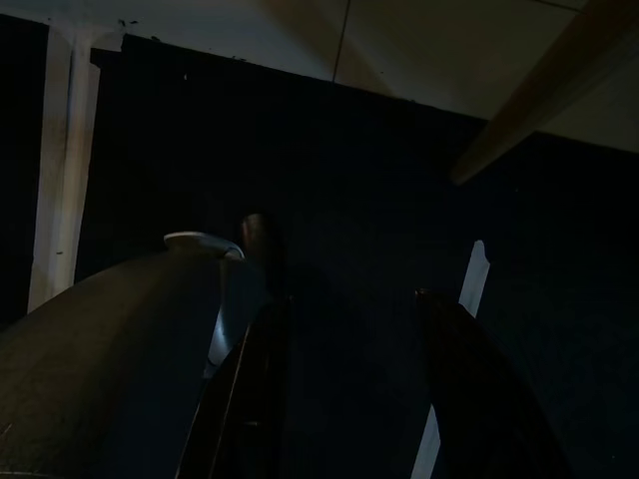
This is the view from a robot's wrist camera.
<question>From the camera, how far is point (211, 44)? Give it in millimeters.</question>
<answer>592 mm from the camera.</answer>
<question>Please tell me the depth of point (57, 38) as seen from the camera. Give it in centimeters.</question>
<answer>59.4 cm from the camera.</answer>
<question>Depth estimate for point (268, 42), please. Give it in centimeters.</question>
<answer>59.1 cm.</answer>
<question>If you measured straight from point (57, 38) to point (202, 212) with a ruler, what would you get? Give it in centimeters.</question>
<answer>approx 33.1 cm</answer>
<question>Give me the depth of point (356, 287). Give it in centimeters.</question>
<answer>Roughly 62.7 cm.</answer>
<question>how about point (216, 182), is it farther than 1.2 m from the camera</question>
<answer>nope</answer>
